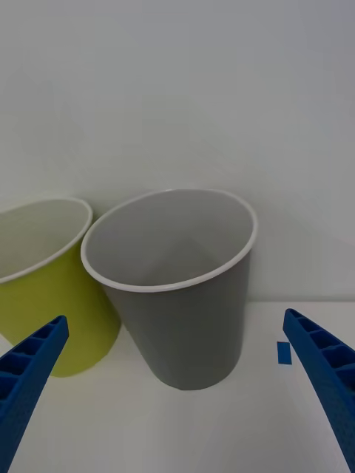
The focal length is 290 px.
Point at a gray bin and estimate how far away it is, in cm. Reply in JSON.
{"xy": [170, 319], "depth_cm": 29.8}
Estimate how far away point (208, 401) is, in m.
0.40
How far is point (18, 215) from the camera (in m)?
0.48
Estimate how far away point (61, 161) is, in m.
0.44
